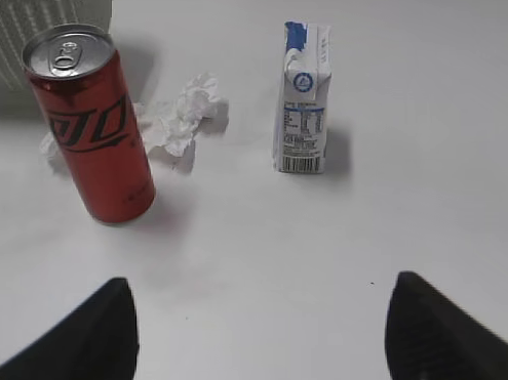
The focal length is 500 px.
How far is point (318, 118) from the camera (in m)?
0.379
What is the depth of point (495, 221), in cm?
40.0
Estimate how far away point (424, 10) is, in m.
0.591
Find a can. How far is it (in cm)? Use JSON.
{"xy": [73, 67], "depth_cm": 29.2}
